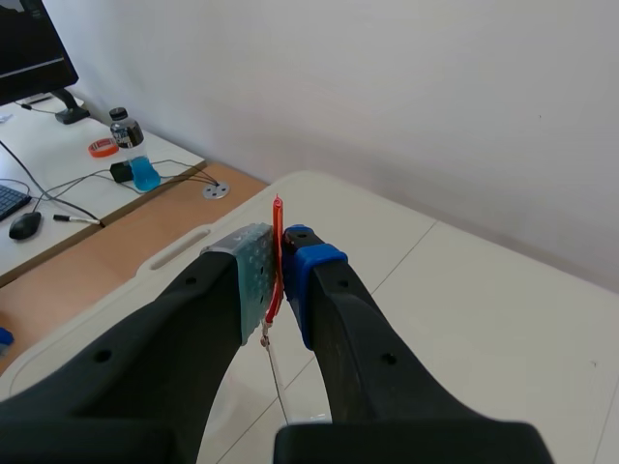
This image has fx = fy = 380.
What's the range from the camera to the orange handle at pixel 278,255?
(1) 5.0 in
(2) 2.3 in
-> (1) 5.0 in
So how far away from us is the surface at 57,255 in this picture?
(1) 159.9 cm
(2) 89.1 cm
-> (2) 89.1 cm
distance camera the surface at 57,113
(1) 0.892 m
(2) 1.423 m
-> (2) 1.423 m
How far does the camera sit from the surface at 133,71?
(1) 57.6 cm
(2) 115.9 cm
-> (2) 115.9 cm
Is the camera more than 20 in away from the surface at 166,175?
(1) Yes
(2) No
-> (1) Yes
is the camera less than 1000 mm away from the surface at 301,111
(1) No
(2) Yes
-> (2) Yes
